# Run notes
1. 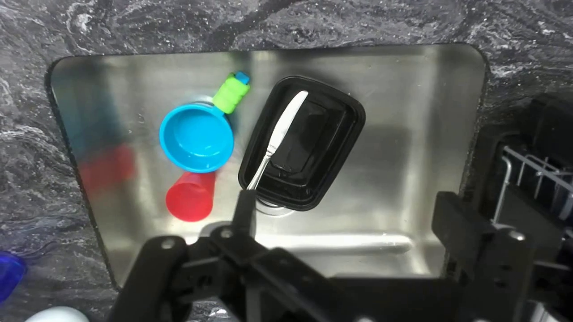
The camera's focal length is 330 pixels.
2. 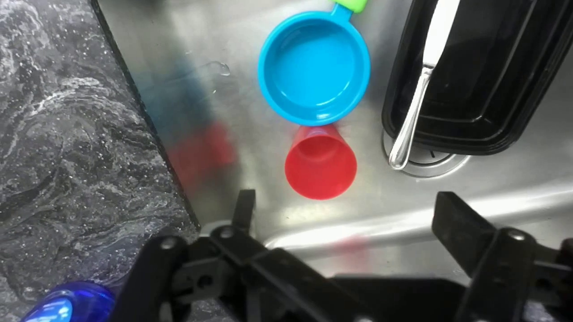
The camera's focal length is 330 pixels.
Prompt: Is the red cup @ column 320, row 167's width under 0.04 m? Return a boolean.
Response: False

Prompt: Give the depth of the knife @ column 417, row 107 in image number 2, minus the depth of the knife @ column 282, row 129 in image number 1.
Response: -0.187 m.

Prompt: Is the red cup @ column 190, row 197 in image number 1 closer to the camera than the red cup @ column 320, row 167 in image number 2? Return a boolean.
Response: False

